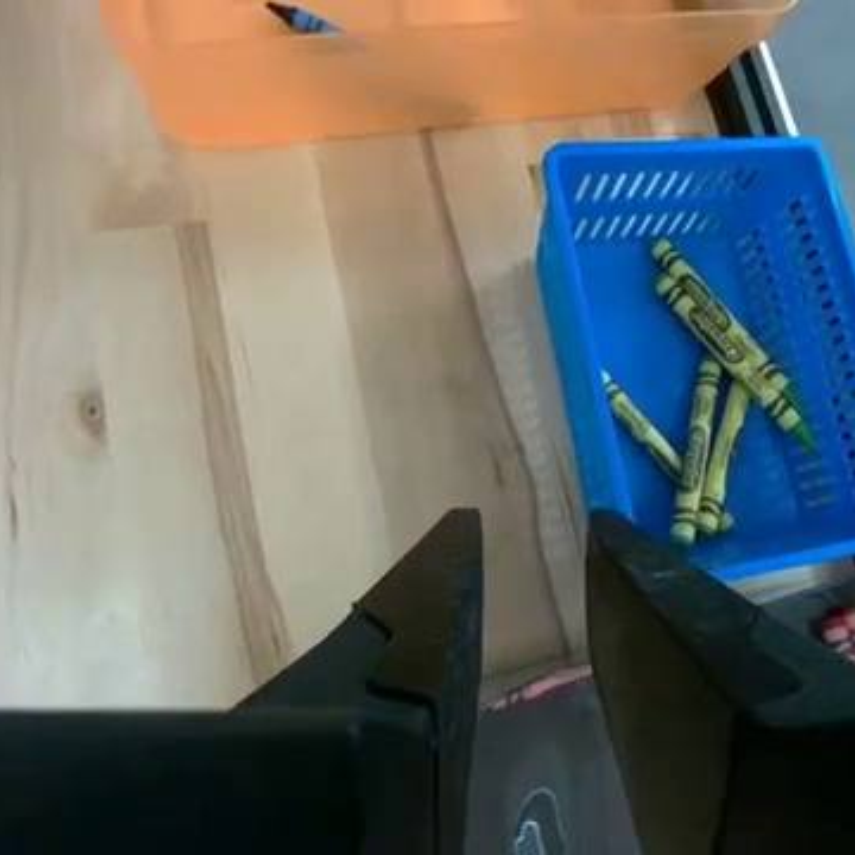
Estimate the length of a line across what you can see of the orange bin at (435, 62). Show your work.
True size ≈ 22.7 cm
Edge pixels: (134, 73), (716, 73)
Apparent size = 716 - 134 = 582 px
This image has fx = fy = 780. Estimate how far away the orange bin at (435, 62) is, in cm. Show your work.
Distance = focal length × true size / apparent size = 780 × 22.7 / 582 = 30.4 cm
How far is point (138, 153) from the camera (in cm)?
29.0
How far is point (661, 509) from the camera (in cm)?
29.5
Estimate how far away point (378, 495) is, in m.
0.278
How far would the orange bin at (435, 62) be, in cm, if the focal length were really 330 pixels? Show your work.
Distance = focal length × true size / apparent size = 330 × 22.7 / 582 = 12.9 cm
